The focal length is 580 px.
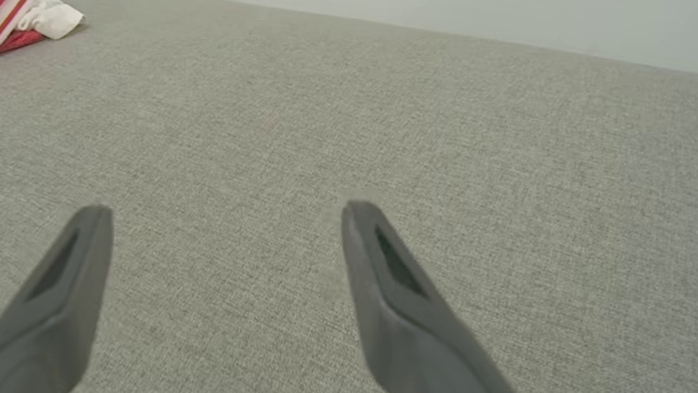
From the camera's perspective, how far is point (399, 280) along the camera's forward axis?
9.7 cm

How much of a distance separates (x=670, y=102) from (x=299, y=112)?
187mm

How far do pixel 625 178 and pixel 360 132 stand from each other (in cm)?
11.3

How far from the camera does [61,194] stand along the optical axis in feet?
0.828

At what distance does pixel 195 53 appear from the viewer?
14.47 inches

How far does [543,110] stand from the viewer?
12.08 inches

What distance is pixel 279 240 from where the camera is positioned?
0.228 m

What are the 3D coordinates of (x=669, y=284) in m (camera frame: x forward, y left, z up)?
(0.214, -0.107, -0.030)

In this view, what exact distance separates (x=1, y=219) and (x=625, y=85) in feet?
1.069

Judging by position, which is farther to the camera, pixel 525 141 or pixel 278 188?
pixel 525 141

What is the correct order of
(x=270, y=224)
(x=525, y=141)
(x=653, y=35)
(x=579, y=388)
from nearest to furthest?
(x=579, y=388)
(x=270, y=224)
(x=525, y=141)
(x=653, y=35)

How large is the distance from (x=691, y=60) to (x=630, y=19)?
0.060 metres

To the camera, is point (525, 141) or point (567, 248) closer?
point (567, 248)

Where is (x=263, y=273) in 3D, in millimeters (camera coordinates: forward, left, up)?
(215, 32, -29)

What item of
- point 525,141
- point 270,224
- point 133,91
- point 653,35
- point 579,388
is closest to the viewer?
point 579,388

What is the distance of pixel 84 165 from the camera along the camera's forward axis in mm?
268

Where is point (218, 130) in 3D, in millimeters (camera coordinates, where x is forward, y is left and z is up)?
(289, 66, 35)

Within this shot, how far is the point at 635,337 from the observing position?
0.197 m

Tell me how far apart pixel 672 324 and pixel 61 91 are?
0.323 metres

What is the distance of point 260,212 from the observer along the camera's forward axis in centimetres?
24.1

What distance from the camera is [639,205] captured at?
24.6 cm

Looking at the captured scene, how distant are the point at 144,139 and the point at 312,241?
0.115 meters

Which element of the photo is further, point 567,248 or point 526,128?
point 526,128
